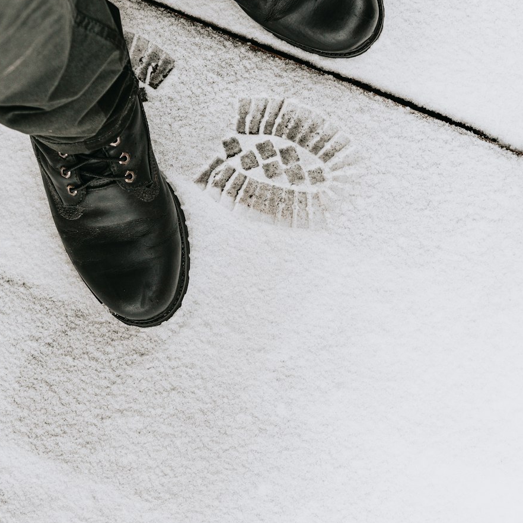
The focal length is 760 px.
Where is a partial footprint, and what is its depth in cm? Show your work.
Location: (279, 163)
Opposite edges: (210, 163), (350, 163)
Span in pixels = 350 - 210 = 140 px
Physical span ≈ 13.8 cm
Depth = focal length · physical span / span in pixels = 760 · 13.8 / 140 = 74.9 cm
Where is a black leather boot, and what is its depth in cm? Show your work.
Location: (120, 223)
Opposite edges: (93, 152), (159, 323)
Span in pixels = √((159 - 93)² + (323 - 152)²) = 183 px
Physical span ≈ 16.6 cm
Depth = focal length · physical span / span in pixels = 760 · 16.6 / 183 = 68.9 cm
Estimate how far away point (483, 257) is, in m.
0.74
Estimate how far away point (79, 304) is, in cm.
73.8
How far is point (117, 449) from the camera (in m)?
0.73
